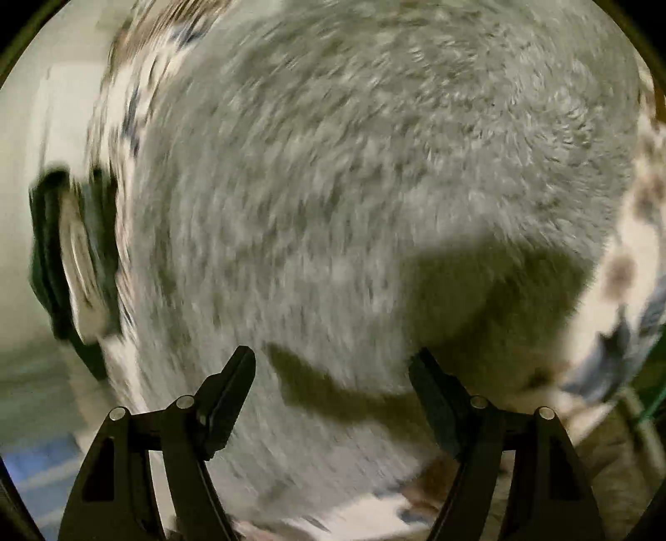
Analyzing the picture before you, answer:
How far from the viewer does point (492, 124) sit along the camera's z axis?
0.055 metres

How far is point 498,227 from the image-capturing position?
0.067m

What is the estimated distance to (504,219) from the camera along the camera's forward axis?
0.212ft
